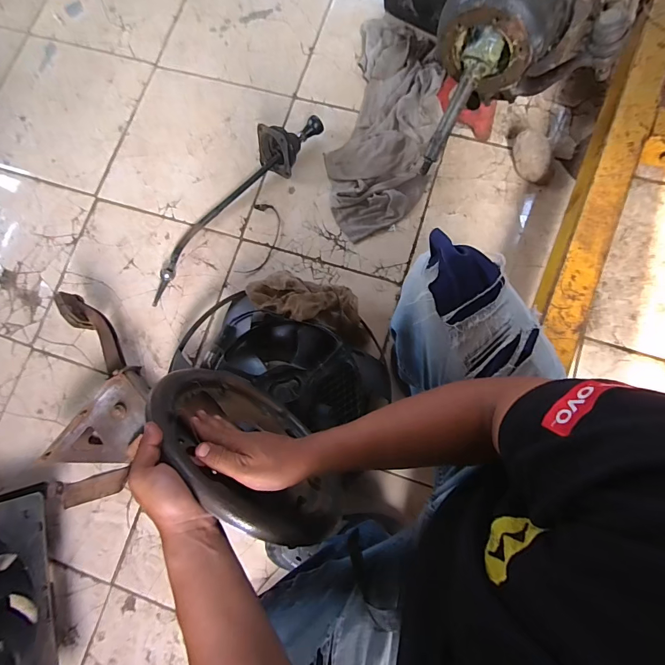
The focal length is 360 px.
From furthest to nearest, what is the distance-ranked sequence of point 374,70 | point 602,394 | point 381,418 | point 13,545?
point 374,70, point 13,545, point 381,418, point 602,394

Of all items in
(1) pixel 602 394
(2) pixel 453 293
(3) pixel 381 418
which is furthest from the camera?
(2) pixel 453 293

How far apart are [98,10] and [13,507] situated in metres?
1.219

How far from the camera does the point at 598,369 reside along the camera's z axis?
0.754m

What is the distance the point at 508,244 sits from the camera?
80.8 centimetres

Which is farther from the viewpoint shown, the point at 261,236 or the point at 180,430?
the point at 261,236

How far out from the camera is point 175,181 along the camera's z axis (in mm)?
894

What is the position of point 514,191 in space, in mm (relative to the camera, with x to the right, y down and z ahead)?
(424, -327, 849)

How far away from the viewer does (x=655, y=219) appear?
80.3 cm

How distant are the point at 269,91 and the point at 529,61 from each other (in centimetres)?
62.1

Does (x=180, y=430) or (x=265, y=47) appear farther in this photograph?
(x=265, y=47)

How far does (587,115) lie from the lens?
853mm

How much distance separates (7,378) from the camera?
0.825 meters

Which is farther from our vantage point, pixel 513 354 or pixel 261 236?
pixel 261 236

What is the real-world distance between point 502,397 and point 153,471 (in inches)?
12.90

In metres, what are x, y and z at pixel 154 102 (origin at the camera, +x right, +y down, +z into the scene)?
(-0.452, -0.584, 0.926)

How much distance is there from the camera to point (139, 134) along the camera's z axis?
911 mm

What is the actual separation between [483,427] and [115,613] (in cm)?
80.6

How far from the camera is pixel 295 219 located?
87.1 centimetres

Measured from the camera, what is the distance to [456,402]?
0.342 meters

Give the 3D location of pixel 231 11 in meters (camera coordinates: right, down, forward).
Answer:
(-0.265, -0.837, 0.951)

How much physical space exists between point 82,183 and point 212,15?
1.816ft

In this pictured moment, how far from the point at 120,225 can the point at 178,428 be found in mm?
679
